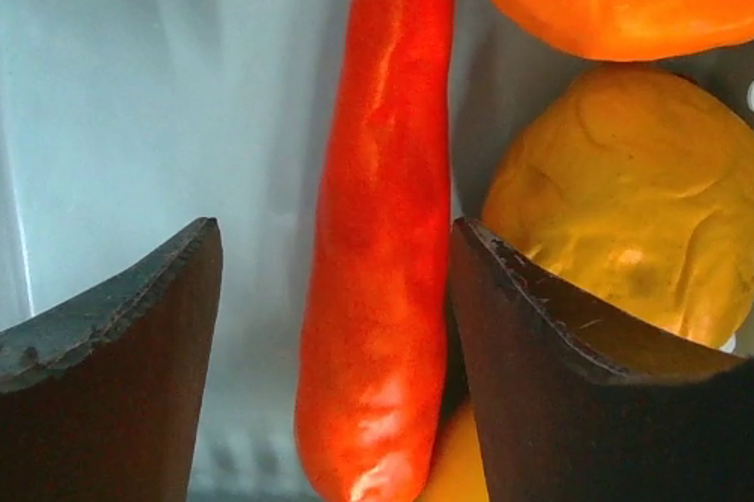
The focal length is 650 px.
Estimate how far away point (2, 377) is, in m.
0.059
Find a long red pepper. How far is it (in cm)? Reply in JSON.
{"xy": [371, 367], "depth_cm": 16.3}
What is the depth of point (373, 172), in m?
0.154
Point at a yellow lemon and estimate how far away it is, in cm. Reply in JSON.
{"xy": [632, 192], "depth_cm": 13.4}
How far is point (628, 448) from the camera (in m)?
0.060
